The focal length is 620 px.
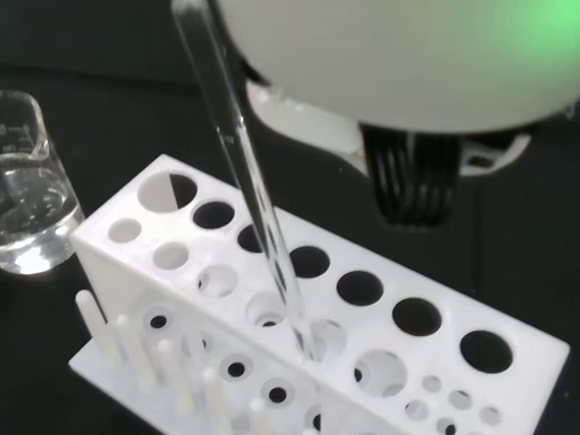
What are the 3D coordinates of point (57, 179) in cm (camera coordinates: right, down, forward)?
(-14.2, -2.3, 38.4)

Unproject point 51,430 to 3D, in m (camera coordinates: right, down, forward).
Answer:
(-0.128, 0.115, 0.336)

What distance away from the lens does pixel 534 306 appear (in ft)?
1.24

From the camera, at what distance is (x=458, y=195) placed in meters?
0.44

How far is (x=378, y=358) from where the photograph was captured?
354 mm

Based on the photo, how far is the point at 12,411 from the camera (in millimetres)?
344

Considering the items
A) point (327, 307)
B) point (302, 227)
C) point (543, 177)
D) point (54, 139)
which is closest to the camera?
point (327, 307)

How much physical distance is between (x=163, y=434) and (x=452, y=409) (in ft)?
0.53

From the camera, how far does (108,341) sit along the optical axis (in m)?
0.34

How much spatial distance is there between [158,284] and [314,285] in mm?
74

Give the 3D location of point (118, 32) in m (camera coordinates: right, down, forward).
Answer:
(-0.163, -0.177, 0.600)

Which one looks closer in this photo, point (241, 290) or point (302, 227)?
point (241, 290)

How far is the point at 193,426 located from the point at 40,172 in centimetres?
17.0

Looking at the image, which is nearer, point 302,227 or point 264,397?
point 302,227

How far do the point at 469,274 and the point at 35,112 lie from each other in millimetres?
280

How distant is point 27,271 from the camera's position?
40.5 cm

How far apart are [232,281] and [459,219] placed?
0.635 feet

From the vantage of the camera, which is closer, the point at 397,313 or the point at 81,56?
the point at 397,313

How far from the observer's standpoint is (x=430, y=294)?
27.9 centimetres

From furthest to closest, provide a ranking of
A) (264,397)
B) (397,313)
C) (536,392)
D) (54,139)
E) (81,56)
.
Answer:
(81,56), (54,139), (397,313), (264,397), (536,392)

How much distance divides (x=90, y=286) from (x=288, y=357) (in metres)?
0.19

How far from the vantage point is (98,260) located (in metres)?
0.32

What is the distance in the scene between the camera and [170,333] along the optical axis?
369 millimetres
